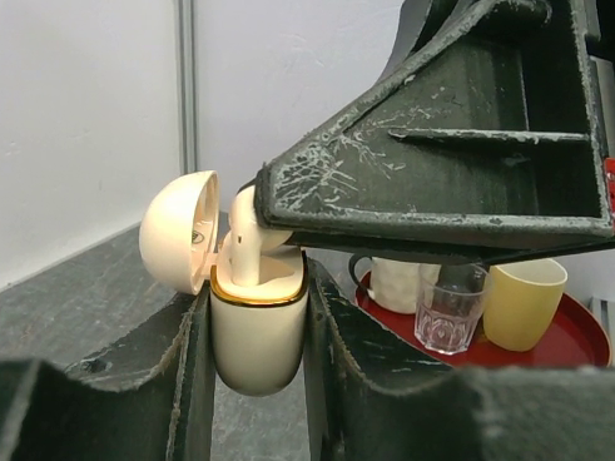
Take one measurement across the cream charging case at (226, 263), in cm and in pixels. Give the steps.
Actual span: about 5.1 cm
Edge pixels: (172, 183), (297, 368)
Span in the image = sqrt((297 - 172)^2 + (368 - 183)^2) = 223 px
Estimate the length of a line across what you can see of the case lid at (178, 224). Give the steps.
Actual span: about 2.7 cm
Edge pixels: (171, 287), (185, 175)
Span in the image = sqrt((185 - 171)^2 + (287 - 175)^2) = 113 px
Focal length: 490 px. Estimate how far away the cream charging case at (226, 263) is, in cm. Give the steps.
Depth = focal length * actual span / span in the image = 490 * 5.1 / 223 = 11.2 cm
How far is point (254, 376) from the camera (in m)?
0.11
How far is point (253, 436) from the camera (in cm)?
46.2
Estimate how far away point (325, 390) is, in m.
0.09
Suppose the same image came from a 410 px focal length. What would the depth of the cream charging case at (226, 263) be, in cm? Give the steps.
Depth = focal length * actual span / span in the image = 410 * 5.1 / 223 = 9.4 cm
